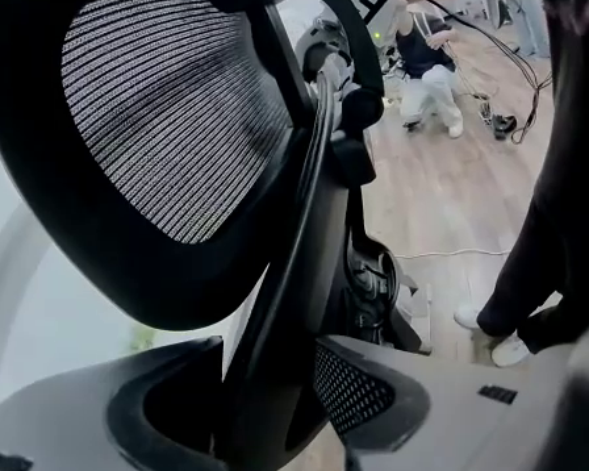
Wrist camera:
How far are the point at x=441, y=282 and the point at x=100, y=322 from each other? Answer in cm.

157

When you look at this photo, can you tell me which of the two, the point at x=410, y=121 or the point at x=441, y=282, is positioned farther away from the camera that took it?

point at x=410, y=121

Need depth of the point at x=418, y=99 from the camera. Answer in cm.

128

